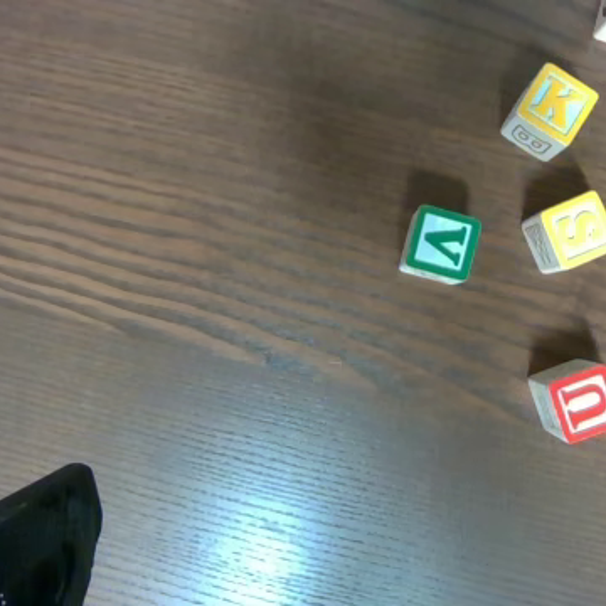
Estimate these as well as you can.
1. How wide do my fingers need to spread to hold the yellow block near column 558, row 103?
0.031 m
